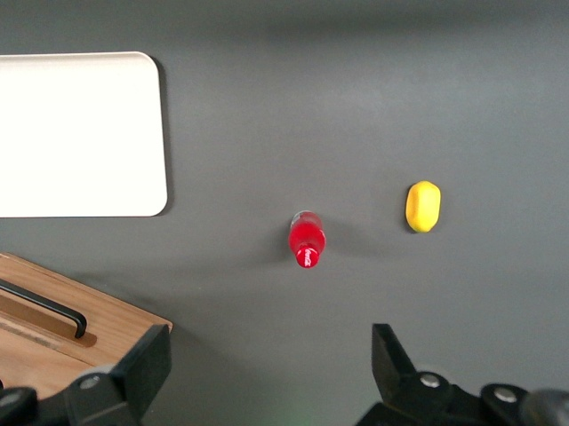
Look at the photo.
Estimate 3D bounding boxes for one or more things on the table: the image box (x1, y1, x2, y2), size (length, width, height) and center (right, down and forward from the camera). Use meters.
- red bottle: [289, 210, 325, 268], [0.048, 0.046, 0.159], [0.031, 0.030, 0.504] m
- yellow object: [405, 181, 441, 233], [0.079, 0.046, 0.039], [0.223, -0.010, 0.553] m

